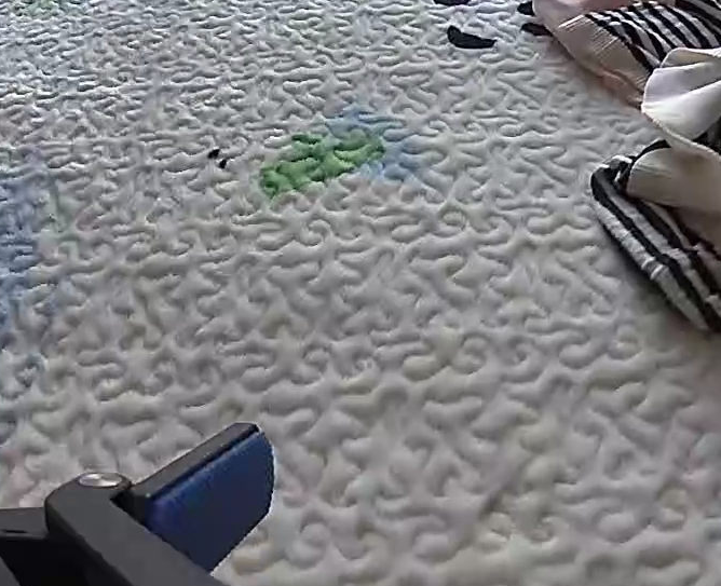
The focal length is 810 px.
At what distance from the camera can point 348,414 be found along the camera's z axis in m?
0.31

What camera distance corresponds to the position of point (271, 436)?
30.6cm

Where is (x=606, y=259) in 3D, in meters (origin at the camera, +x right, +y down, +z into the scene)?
(0.113, -0.015, 0.360)

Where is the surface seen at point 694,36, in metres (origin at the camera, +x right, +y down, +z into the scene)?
(0.218, -0.172, 0.484)

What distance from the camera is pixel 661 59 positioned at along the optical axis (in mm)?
473

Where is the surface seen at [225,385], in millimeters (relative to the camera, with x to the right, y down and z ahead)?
(-56, 38, 324)

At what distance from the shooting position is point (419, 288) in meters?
0.35

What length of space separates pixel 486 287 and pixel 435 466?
95mm

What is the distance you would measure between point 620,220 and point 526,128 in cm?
9.5

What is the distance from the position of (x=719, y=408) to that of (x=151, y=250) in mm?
266

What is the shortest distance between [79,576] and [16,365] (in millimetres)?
276

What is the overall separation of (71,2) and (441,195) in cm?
38.3

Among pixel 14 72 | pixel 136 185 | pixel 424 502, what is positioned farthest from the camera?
pixel 14 72

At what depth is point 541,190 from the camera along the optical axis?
1.305 ft

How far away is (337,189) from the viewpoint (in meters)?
0.41

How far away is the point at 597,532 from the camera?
0.27m

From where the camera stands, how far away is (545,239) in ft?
1.22

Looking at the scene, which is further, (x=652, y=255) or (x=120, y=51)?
(x=120, y=51)

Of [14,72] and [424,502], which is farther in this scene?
[14,72]

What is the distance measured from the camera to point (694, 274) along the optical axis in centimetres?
33.6

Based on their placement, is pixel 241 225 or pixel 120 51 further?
pixel 120 51

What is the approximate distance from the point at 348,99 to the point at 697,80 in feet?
0.68

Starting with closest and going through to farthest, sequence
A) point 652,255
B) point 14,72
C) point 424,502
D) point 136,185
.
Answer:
1. point 424,502
2. point 652,255
3. point 136,185
4. point 14,72
